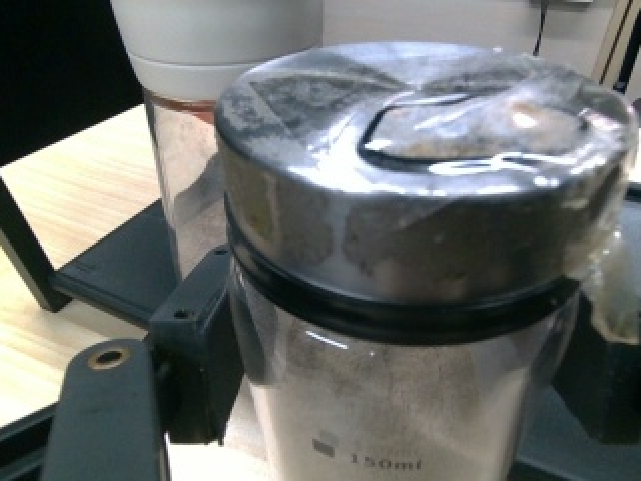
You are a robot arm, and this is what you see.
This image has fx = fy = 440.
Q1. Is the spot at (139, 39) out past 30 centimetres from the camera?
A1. No.

